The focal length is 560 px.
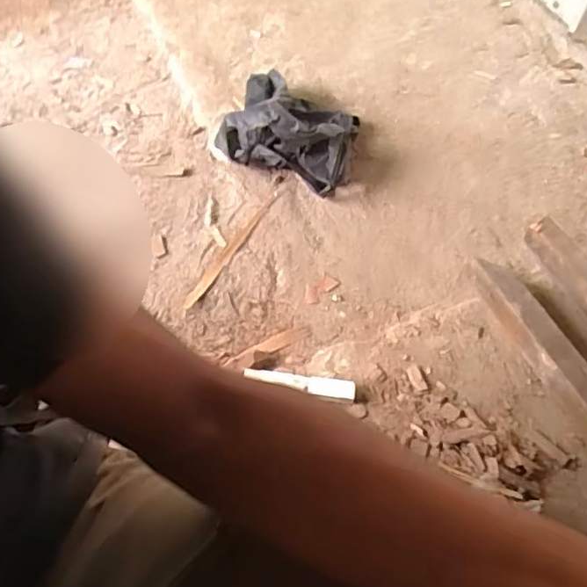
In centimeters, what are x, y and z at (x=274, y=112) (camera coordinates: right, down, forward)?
(-3.4, -33.7, 102.8)

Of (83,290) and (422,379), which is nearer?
(83,290)

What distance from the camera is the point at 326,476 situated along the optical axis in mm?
293

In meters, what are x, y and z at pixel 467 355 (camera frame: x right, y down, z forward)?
(0.286, 0.102, 0.902)

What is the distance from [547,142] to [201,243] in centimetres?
81.3

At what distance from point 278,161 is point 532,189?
54.7 cm

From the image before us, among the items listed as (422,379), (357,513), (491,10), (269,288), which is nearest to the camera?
(357,513)

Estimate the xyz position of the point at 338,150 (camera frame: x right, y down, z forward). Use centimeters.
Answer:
(8.9, -27.9, 107.4)

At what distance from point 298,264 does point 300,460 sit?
2.438ft

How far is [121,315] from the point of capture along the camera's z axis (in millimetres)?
289

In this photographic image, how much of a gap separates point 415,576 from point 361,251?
0.811 m

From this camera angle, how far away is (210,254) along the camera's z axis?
104.4 centimetres

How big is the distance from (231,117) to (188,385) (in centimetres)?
90.4

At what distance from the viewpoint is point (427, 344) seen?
2.951ft

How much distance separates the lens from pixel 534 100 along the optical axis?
130.5 cm

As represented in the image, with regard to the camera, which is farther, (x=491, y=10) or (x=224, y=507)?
(x=491, y=10)

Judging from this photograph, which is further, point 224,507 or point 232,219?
point 232,219

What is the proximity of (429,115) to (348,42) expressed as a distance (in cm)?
35.6

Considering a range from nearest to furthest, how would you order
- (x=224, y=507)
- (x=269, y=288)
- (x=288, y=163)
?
(x=224, y=507) → (x=269, y=288) → (x=288, y=163)

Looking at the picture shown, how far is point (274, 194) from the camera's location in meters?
1.116

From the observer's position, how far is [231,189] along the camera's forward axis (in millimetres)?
1137

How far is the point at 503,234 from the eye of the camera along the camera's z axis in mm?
1116

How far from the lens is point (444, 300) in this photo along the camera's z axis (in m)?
1.000
